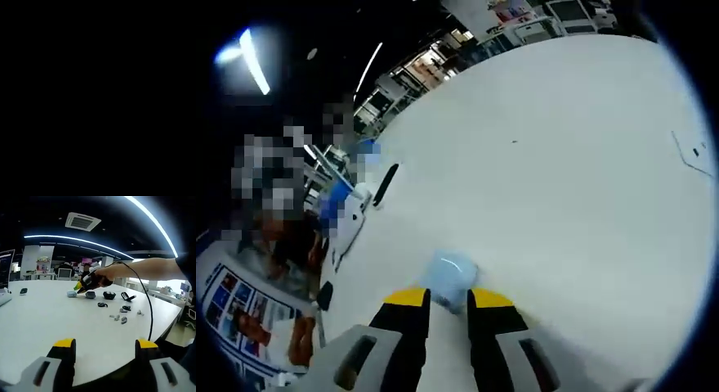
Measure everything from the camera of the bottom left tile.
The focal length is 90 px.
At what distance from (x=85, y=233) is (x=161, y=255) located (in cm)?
401.9

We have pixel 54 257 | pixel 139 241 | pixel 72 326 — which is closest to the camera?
pixel 72 326

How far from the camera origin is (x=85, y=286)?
427mm

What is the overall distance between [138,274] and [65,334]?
346mm

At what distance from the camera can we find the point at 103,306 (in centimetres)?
36.2

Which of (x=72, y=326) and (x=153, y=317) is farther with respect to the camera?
(x=153, y=317)

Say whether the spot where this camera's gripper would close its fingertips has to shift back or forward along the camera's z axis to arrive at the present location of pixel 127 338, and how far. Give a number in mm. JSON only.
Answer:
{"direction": "forward", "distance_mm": 53}

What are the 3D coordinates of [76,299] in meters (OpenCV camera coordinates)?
(-0.103, 0.027, 0.399)

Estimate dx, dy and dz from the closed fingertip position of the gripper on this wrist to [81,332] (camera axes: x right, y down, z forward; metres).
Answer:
(-0.048, 0.029, 0.060)

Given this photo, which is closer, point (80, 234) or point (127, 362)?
point (127, 362)

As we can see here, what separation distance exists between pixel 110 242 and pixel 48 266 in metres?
3.065

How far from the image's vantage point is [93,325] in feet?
0.704

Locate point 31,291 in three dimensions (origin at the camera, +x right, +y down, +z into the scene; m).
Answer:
(-0.415, -0.023, 0.416)

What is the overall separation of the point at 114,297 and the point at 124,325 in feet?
1.028

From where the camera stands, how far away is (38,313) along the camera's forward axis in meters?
0.217

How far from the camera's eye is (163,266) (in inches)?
10.23

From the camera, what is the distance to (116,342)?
0.517ft

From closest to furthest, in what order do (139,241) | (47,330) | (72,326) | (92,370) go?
(92,370) < (47,330) < (72,326) < (139,241)

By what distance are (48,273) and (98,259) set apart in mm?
4762

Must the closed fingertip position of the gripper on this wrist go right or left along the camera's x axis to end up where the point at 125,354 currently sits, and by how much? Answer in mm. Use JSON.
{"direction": "right", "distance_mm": 41}

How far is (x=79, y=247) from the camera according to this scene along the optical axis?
4839 millimetres

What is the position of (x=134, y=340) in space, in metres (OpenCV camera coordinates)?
(0.082, 0.107, 0.166)

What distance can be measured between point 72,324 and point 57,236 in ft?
14.329

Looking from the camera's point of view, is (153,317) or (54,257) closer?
(153,317)

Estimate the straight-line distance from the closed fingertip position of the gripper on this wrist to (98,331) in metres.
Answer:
0.077

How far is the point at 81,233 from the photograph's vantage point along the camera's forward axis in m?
3.035

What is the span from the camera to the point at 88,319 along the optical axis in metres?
0.243
